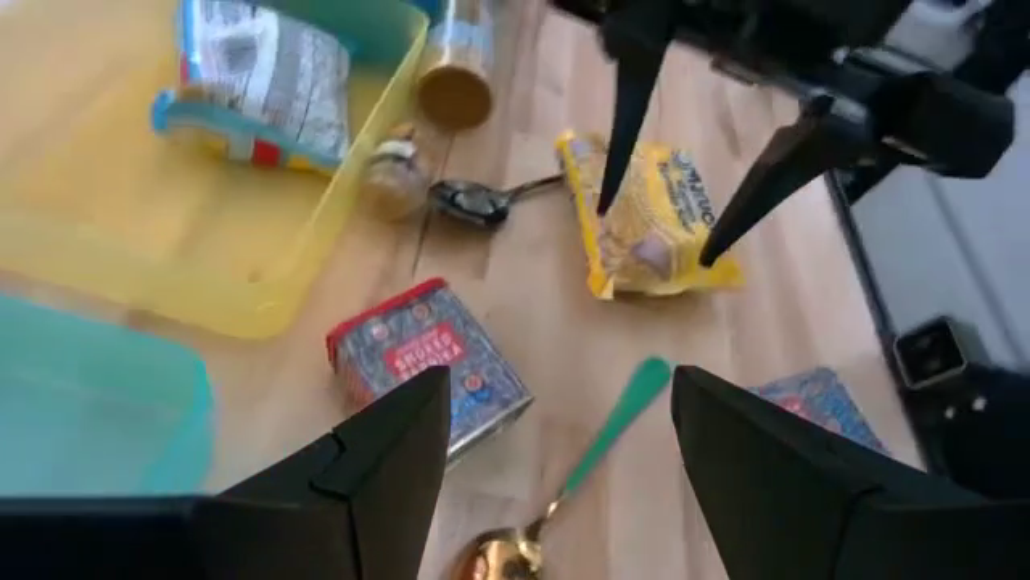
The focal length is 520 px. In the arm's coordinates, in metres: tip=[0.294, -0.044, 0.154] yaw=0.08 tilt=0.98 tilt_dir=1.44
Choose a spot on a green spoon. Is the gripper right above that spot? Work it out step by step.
Green spoon: at (502, 556)
Going straight down, the gripper lands at: (437, 532)
Offset right in the image ≈ 0.030 m
Offset up in the image ≈ -0.010 m
Image right, in the arm's axes = (cos(yaw), sin(yaw)) = (cos(0.08), sin(0.08)) = (0.997, 0.080)
Image up, in the arm's axes = (-sin(yaw), cos(yaw)) = (-0.080, 0.997)
Move = offset right × image right + offset up × image up = 0.030 × (0.997, 0.080) + (-0.010) × (-0.080, 0.997) = (0.031, -0.008) m
Goal = tip + move = (0.294, -0.044) + (0.031, -0.008) = (0.325, -0.052) m
Distance to move = √(0.031² + (-0.008)²) = 0.032 m
Lined up (within 0.02 m)? 0.032 ≥ 0.02, so no
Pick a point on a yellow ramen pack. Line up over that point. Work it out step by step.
Yellow ramen pack: at (646, 242)
Going straight down, the gripper lands at: (437, 532)
Offset right in the image ≈ 0.115 m
Offset up in the image ≈ 0.174 m
Image right, in the arm's axes = (cos(yaw), sin(yaw)) = (cos(0.08), sin(0.08)) = (0.997, 0.080)
Image up, in the arm's axes = (-sin(yaw), cos(yaw)) = (-0.080, 0.997)
Move = offset right × image right + offset up × image up = 0.115 × (0.997, 0.080) + 0.174 × (-0.080, 0.997) = (0.101, 0.183) m
Goal = tip + move = (0.294, -0.044) + (0.101, 0.183) = (0.395, 0.139) m
Distance to move = √(0.101² + 0.183²) = 0.209 m
Lined up to begin with (within 0.02 m)? 0.209 ≥ 0.02, so no
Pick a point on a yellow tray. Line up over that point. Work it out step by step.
Yellow tray: at (187, 234)
Going straight down, the gripper lands at: (437, 532)
Offset right in the image ≈ -0.156 m
Offset up in the image ≈ 0.148 m
Image right, in the arm's axes = (cos(yaw), sin(yaw)) = (cos(0.08), sin(0.08)) = (0.997, 0.080)
Image up, in the arm's axes = (-sin(yaw), cos(yaw)) = (-0.080, 0.997)
Move = offset right × image right + offset up × image up = -0.156 × (0.997, 0.080) + 0.148 × (-0.080, 0.997) = (-0.167, 0.135) m
Goal = tip + move = (0.294, -0.044) + (-0.167, 0.135) = (0.127, 0.091) m
Distance to move = √((-0.167)² + 0.135²) = 0.215 m
Lined up to begin with (within 0.02 m)? 0.215 ≥ 0.02, so no
